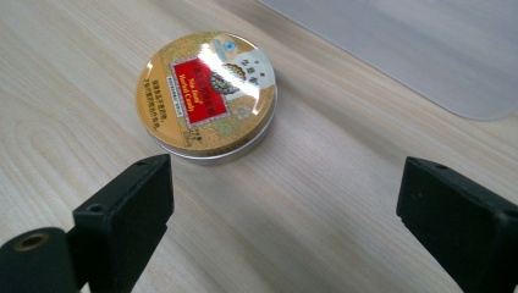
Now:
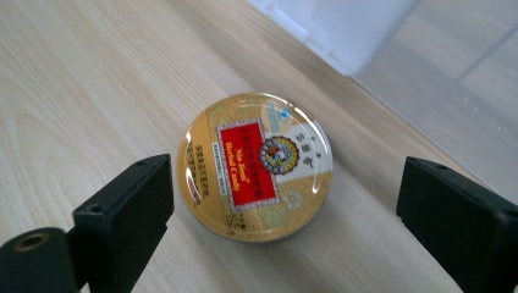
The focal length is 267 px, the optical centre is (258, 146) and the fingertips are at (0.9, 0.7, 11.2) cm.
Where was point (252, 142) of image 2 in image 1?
[203, 72]
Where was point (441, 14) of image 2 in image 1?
out of view
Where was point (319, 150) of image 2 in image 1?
[262, 70]
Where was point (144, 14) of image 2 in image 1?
out of view
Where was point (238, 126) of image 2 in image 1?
[189, 60]
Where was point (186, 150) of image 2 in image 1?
[143, 85]
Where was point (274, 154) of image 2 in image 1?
[223, 78]
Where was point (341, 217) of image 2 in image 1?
[292, 134]
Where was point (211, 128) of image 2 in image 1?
[165, 65]
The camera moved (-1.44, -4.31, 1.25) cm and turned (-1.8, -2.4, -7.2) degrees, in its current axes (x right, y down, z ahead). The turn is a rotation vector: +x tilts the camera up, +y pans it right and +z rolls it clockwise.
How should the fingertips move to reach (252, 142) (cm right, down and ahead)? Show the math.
Same point in image 1: (203, 72)
Lens distortion: small
Without the rotation = (203, 72) rotated by (1.8, 2.4, 7.2) degrees = (224, 58)
Disparity in y = 58 - 142 = -84 px
Pixels from centre = 58 - 146 = -88 px
Depth = (focal length · move down - pixels from centre · move ahead) / disparity = (267 · (-4.31) - (-88) · 1.25) / (-84) = (-1150.77 - (-110)) / (-84) = -1040.77 / (-84) = 12.4 cm
Right of the camera = (x - centre x) · depth / focal length = (252 - 258) · 12.4 / 267 = -0.3 cm
Down from the camera = (y - centre y) · depth / focal length = (142 - 146) · 12.4 / 267 = -0.2 cm
Offset = (right, down, depth) - fingertips = (-0.3, -0.2, 12.4) - (0.9, 0.7, 11.2) = (-1.2, -0.9, 1.2) cm
Between the fingers? maybe
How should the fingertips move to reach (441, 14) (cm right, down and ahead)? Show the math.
Same point in image 1: out of view, so can't triangulate
Depth ≈ 17.4 cm
Right of the camera ≈ 12.1 cm
Down from the camera ≈ -8.7 cm
Offset = (right, down, depth) - fingertips = (12.1, -8.7, 17.4) - (0.9, 0.7, 11.2) = (11.2, -9.4, 6.2) cm
Between the fingers? no
